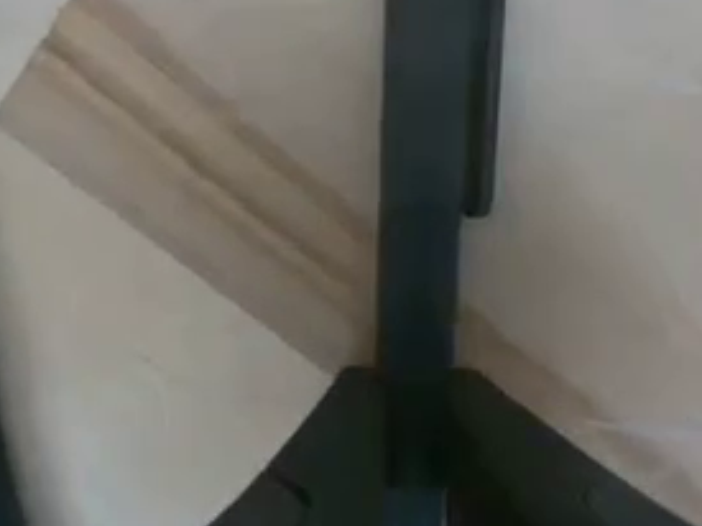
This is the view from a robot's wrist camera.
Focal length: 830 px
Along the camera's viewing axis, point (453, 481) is 8.9 centimeters out.
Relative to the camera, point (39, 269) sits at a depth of 11.0 centimeters.
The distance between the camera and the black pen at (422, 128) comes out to 9.5 centimeters.
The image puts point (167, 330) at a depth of 11.2 centimeters.
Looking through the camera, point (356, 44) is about 10.2 centimeters away.
